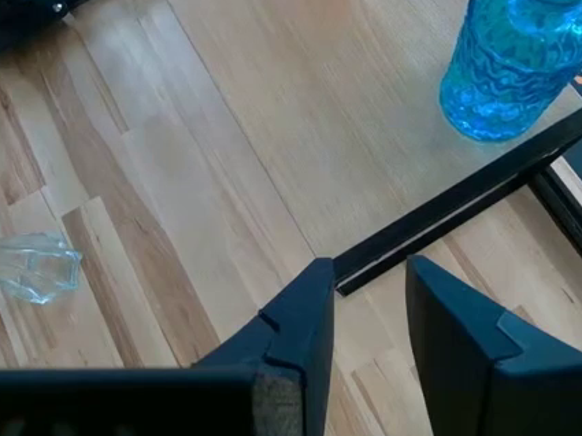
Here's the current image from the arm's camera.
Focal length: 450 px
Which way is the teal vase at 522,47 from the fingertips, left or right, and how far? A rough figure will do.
3in right.
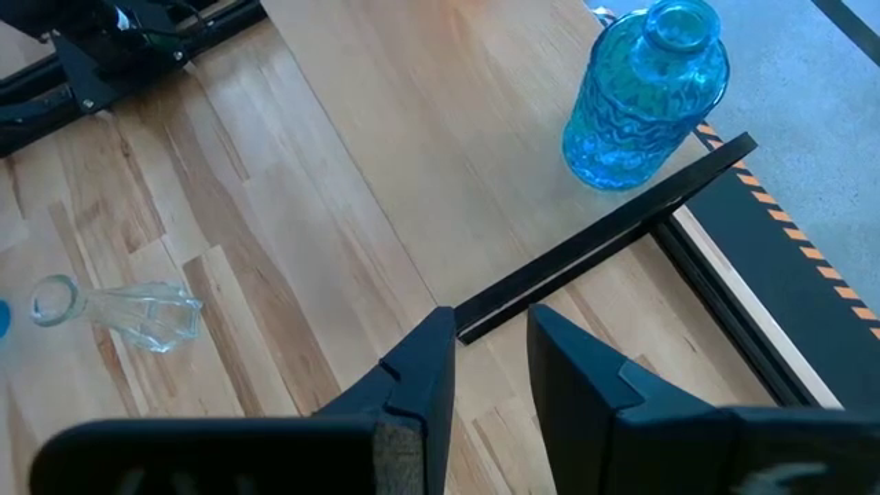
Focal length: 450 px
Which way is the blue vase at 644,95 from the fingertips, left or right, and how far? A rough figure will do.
3in right.
